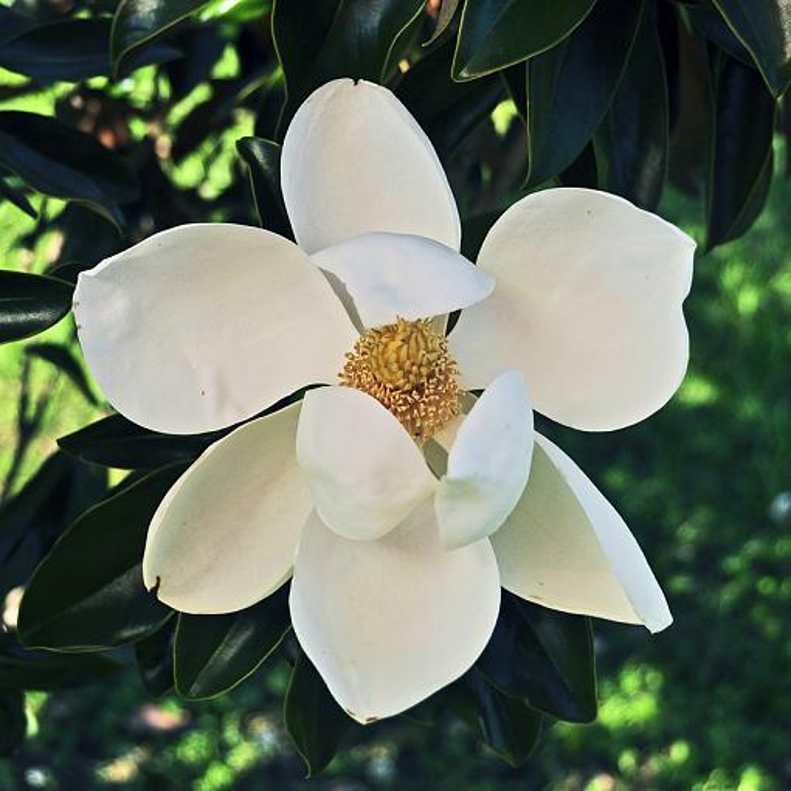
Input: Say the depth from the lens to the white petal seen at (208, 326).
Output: Roughly 0.658 m.
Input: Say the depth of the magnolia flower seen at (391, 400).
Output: Roughly 0.673 m.
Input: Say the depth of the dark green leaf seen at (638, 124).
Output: Roughly 0.753 m.
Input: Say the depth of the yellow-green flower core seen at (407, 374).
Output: Roughly 0.676 m.
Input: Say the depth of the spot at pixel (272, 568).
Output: Roughly 0.671 m.
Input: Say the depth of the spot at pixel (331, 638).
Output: Roughly 0.660 m.
